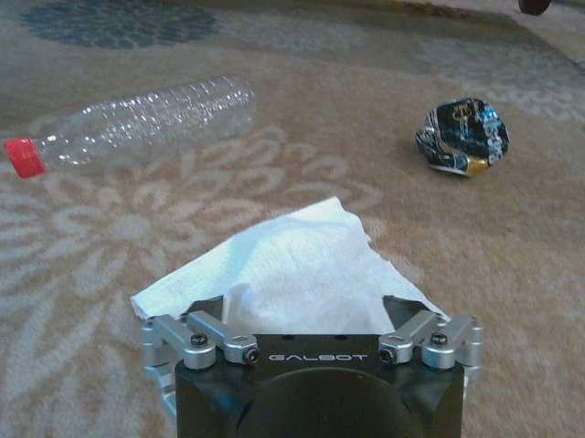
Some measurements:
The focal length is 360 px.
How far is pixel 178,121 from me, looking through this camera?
~35.3 cm
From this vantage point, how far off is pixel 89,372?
~20.2 cm
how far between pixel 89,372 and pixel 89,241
~10.9 cm
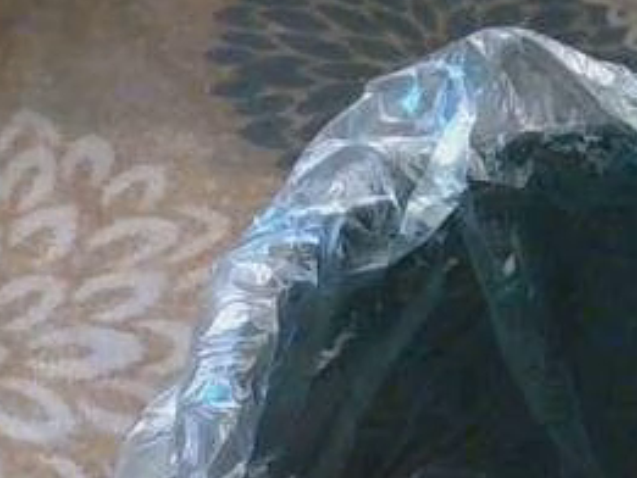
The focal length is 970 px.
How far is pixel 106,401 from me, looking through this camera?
~53.7 cm
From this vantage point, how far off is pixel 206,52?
~75.7 cm
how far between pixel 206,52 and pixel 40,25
~13.3 cm
